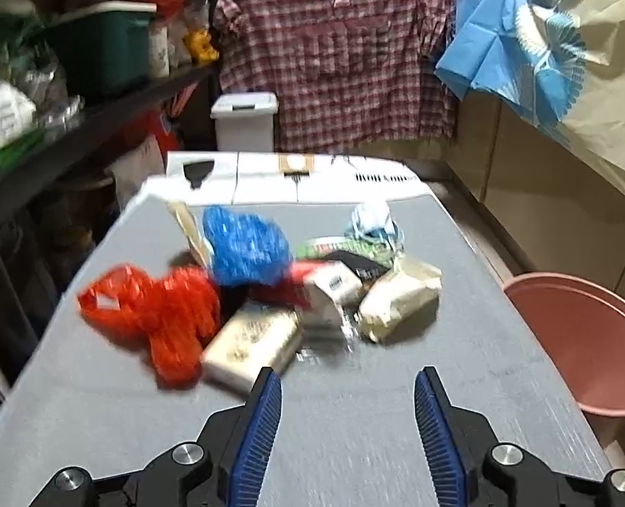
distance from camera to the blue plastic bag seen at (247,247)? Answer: 0.327 m
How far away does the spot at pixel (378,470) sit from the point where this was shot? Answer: 0.236 m
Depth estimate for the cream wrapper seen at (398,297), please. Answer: 0.339 m
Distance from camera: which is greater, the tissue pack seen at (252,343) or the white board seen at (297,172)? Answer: The white board
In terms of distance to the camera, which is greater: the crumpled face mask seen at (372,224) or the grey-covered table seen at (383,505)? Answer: The crumpled face mask
